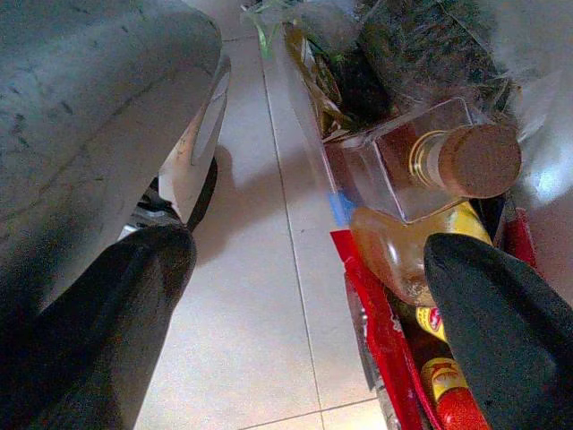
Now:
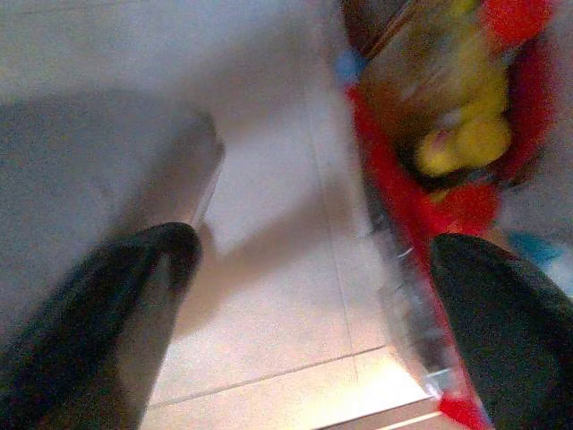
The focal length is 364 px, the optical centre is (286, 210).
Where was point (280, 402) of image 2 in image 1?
out of view
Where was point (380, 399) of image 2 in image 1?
out of view
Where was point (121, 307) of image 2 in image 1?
on the gripper
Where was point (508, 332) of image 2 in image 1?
on the gripper
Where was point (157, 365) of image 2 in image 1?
on the gripper
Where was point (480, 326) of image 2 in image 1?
on the gripper
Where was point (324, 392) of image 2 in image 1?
out of view
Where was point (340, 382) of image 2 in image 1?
out of view
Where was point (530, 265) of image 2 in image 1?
on the gripper
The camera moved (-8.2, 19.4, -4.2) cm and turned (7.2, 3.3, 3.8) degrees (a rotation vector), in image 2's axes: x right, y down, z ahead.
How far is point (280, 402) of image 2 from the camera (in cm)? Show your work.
Match in image 1: out of view, so can't triangulate
Depth by eye ≈ 57.7 cm
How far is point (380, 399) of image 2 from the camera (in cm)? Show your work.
Match in image 1: out of view, so can't triangulate
Depth by eye ≈ 59.2 cm
